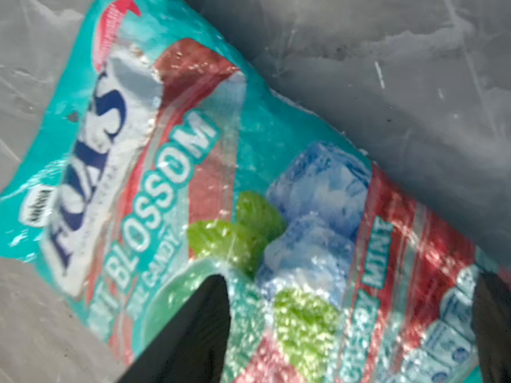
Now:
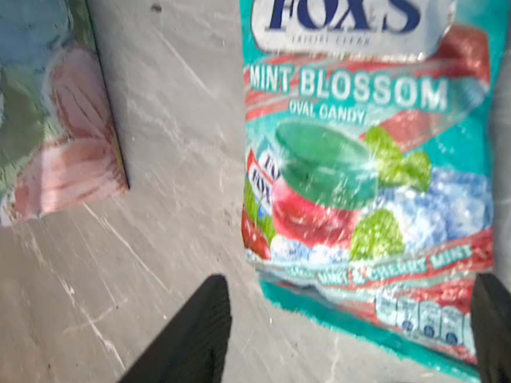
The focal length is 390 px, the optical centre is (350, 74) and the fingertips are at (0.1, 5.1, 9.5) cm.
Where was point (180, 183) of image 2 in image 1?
[11, 270]
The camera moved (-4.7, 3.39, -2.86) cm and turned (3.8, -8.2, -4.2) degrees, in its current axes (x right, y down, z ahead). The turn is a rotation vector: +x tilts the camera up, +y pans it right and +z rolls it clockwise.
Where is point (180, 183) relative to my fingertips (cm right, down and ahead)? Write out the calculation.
Match in image 1: (11, 270)
Lens distortion: small
With the camera's turn undone = (11, 270) rotated by (-3.8, 8.2, 4.2) degrees = (77, 258)
Disparity in x = 77 - 180 = -103 px
Pixels from centre = 77 - 350 = -273 px
Depth = (focal length * move right - pixels from centre * move ahead) / disparity = (390 * (-4.7) - (-273) * (-2.86)) / (-103) = (-1833 - 780.78) / (-103) = -2613.78 / (-103) = 25.4 cm
Right of the camera: about -11.1 cm
Down from the camera: about 6.6 cm
Offset = (right, down, depth) - fingertips = (-11.1, 6.6, 25.4) - (0.1, 5.1, 9.5) = (-11.2, 1.5, 15.9) cm
If I closed now, would that point be between the fingertips? no
